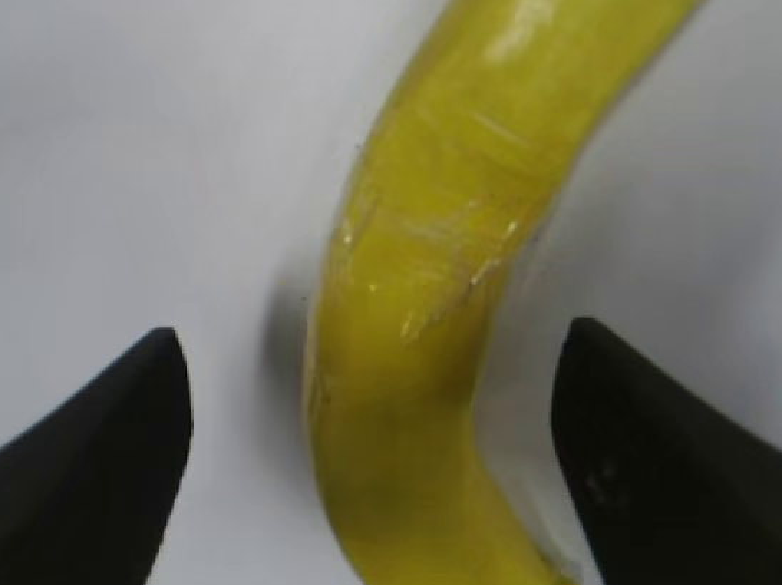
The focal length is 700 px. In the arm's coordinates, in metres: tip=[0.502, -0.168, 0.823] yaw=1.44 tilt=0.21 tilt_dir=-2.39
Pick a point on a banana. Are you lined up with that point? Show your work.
Banana: at (435, 291)
Where the gripper would land: (388, 335)
Offset right in the picture ≈ 0.009 m
Offset up in the picture ≈ 0.008 m
Picture right, in the arm's axes = (cos(yaw), sin(yaw)) = (cos(1.44), sin(1.44)) = (0.130, 0.991)
Picture up, in the arm's axes = (-sin(yaw), cos(yaw)) = (-0.991, 0.130)
Move = offset right × picture right + offset up × picture up = 0.009 × (0.130, 0.991) + 0.008 × (-0.991, 0.130) = (-0.007, 0.010) m
New position = tip + move = (0.502, -0.168) + (-0.007, 0.010) = (0.495, -0.158) m
Length of the move = √((-0.007)² + 0.010²) = 0.012 m
Lined up (within 0.02 m)? 0.012 < 0.02, so yes
